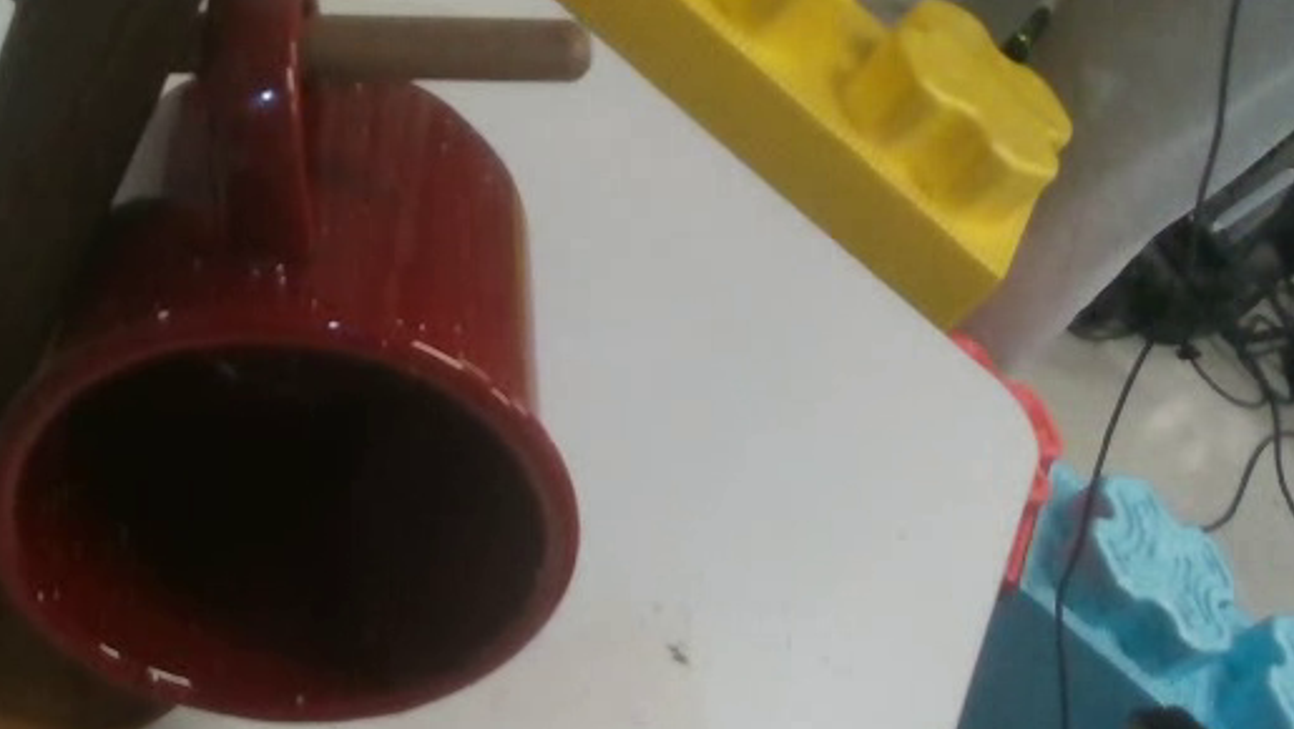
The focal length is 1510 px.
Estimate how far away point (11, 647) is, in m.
0.30
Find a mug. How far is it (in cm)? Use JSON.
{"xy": [277, 496], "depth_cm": 32.9}
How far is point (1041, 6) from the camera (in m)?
1.08
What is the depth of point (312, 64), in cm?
23.3
